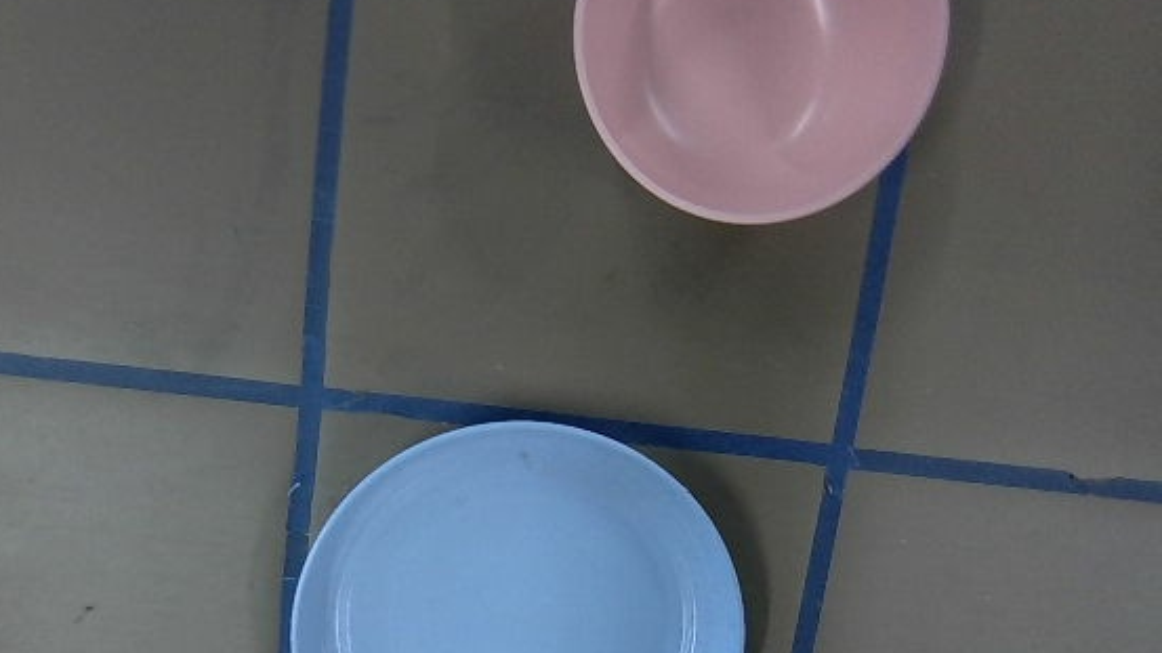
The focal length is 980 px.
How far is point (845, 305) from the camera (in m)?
0.427
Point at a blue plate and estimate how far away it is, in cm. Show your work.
Position in the image: (520, 628)
Edges: (293, 636), (742, 636)
Span in pixels = 742 − 293 = 449 px
Physical span ≈ 20.0 cm
Distance from the camera = focal length × physical span ÷ span in pixels = 980 × 20.0 ÷ 449 = 43.7 cm
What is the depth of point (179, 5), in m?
0.403
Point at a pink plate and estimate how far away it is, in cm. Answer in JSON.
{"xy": [753, 93], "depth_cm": 40.1}
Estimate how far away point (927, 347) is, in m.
0.430
